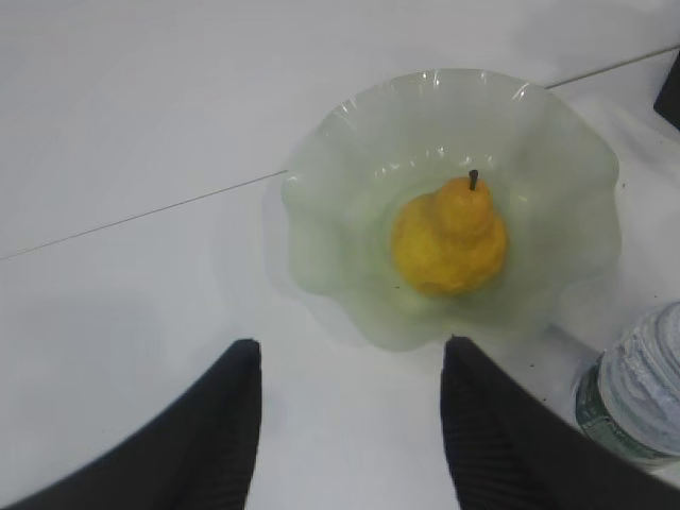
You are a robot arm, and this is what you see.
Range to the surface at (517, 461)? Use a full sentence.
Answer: The camera sees the surface at (517, 461) at a depth of 7.4 cm.
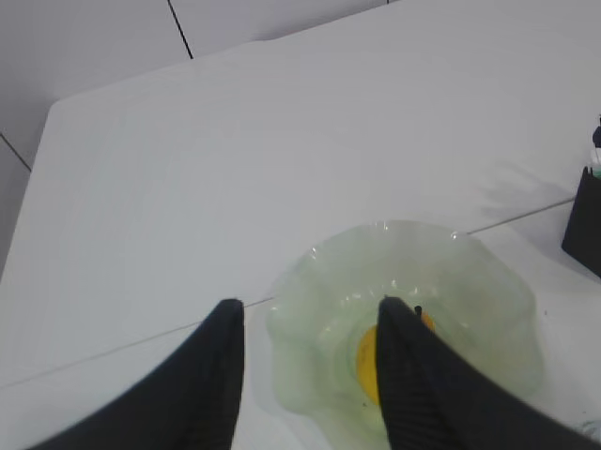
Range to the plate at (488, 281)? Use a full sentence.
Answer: The camera sees the plate at (488, 281) at a depth of 40.1 cm.
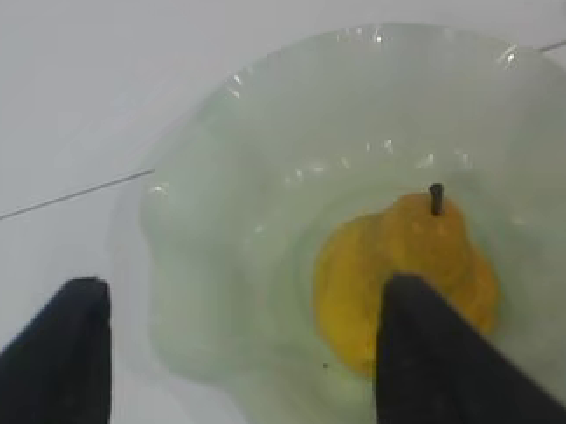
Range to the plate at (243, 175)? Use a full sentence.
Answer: The camera sees the plate at (243, 175) at a depth of 42.8 cm.
